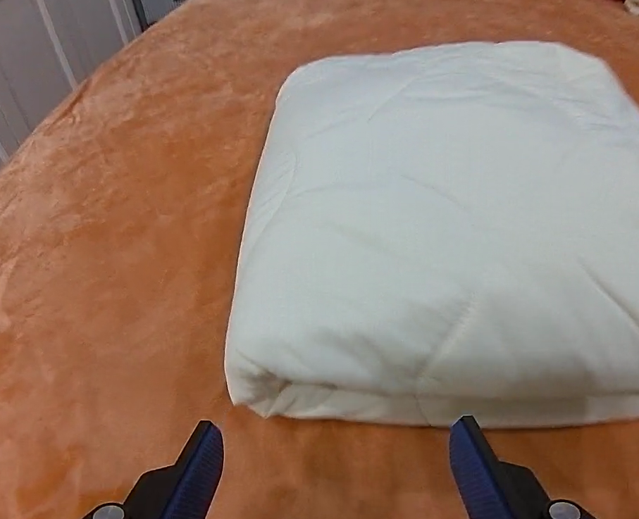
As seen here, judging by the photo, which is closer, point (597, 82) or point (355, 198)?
point (355, 198)

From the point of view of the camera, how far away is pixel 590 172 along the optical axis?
0.567ft

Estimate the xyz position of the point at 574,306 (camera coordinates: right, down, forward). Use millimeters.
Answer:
(101, 16, 152)

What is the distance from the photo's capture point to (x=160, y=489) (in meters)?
0.080

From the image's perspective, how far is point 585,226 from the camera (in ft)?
0.525

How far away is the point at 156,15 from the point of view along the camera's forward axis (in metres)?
1.523

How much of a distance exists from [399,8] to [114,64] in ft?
1.574

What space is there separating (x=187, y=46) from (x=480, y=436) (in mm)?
705

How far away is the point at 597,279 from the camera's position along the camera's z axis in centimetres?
15.1

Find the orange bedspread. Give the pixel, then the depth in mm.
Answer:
(55,305), 282 mm

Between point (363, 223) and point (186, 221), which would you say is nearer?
point (363, 223)

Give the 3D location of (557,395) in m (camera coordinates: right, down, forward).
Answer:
(0.104, 0.056, 0.163)

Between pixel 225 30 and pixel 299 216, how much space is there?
601mm

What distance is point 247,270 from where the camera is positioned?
20.2cm

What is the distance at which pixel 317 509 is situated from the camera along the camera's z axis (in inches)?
7.09

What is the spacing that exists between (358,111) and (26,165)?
0.428 meters

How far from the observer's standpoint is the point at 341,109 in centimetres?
24.6

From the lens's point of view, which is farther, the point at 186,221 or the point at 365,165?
the point at 186,221
